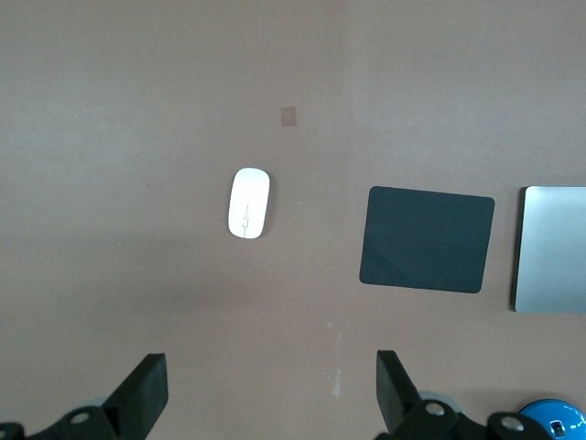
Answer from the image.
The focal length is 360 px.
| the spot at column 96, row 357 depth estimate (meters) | 0.615 |
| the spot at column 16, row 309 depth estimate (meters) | 0.603 |
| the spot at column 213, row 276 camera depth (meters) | 0.595 |
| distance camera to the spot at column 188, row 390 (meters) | 0.623 |
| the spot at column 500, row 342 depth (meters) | 0.610 |
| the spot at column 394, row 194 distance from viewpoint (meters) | 0.575 |
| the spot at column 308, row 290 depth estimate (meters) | 0.598 |
